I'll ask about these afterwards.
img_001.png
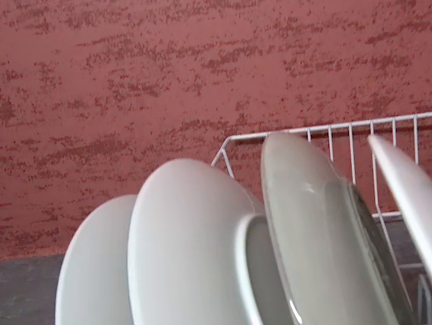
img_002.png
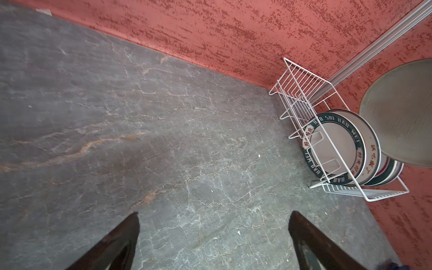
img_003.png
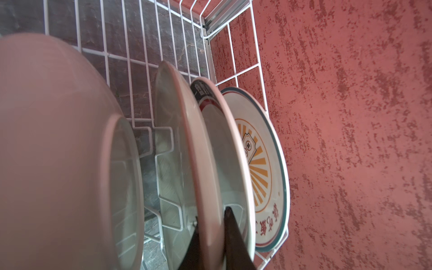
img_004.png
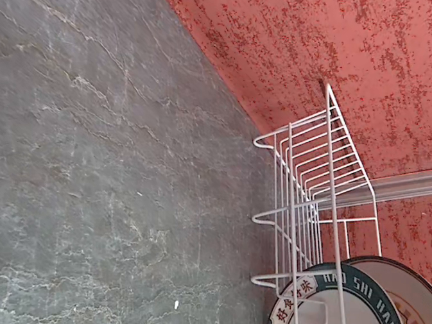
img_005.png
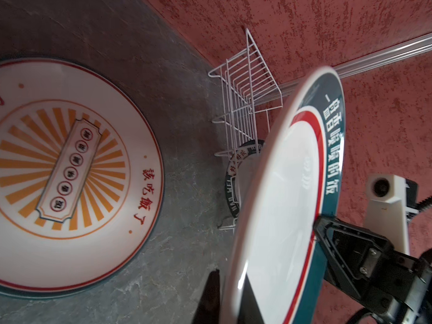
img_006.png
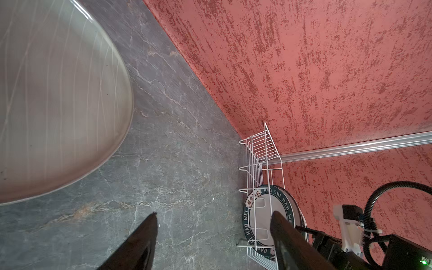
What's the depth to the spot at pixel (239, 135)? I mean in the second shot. By my estimate, the spot at pixel (239, 135) is 0.397 m from the camera.
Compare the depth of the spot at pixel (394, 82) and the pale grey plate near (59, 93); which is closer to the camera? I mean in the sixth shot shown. Looking at the spot at pixel (394, 82) and the pale grey plate near (59, 93), the camera sits closer to the pale grey plate near (59, 93).
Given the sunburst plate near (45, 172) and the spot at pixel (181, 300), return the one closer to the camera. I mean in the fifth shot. Measured from the camera, the closer of the sunburst plate near (45, 172) and the spot at pixel (181, 300) is the sunburst plate near (45, 172).
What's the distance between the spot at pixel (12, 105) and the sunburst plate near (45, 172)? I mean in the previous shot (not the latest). The estimated distance from the sunburst plate near (45, 172) to the spot at pixel (12, 105) is 0.055 m.
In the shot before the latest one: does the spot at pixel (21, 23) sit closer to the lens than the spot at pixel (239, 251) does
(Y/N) N
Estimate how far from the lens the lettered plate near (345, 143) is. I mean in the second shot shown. In camera coordinates, the lettered plate near (345, 143) has a depth of 0.368 m.
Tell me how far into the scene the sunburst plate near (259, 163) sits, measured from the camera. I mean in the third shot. Looking through the camera, the sunburst plate near (259, 163) is about 0.181 m away.
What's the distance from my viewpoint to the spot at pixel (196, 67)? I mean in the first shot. The distance from the camera to the spot at pixel (196, 67) is 0.507 m.
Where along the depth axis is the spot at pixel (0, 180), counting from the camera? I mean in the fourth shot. The depth of the spot at pixel (0, 180) is 0.237 m.
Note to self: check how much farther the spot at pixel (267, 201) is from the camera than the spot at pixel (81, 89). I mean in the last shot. The spot at pixel (267, 201) is more remote from the camera than the spot at pixel (81, 89) by 0.301 m.
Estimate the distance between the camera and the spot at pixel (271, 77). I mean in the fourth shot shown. In camera coordinates, the spot at pixel (271, 77) has a depth of 0.606 m.
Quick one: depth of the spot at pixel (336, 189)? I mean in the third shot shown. The distance between the lens and the spot at pixel (336, 189) is 0.263 m.
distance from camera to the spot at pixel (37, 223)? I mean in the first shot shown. Seen from the camera, the spot at pixel (37, 223) lies at a depth of 0.615 m.
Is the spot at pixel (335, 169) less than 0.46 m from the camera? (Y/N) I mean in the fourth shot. N
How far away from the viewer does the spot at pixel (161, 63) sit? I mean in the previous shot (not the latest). The depth of the spot at pixel (161, 63) is 0.365 m.
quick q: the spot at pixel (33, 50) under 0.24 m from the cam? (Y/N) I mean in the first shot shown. N
